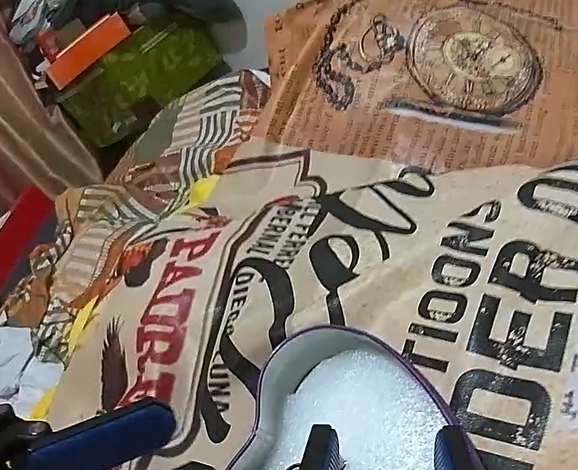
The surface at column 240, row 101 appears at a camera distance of 91.4 cm.
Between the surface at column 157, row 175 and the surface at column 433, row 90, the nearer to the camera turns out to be the surface at column 433, row 90.
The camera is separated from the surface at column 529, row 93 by 37.0 cm.
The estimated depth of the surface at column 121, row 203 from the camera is 88.2 cm.
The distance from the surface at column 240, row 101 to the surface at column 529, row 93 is 64.1 cm.
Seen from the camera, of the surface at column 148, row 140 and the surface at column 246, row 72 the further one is the surface at column 148, row 140.
